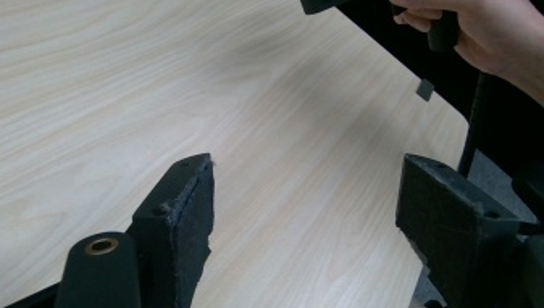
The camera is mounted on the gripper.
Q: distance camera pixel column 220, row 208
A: approximately 26.7 cm
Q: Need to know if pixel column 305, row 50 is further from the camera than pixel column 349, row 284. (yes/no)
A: yes
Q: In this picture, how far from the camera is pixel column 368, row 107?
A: approximately 41.5 cm
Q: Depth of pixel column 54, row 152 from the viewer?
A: approximately 23.9 cm
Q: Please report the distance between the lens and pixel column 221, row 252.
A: approximately 24.9 cm
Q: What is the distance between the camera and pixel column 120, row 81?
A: approximately 29.3 cm
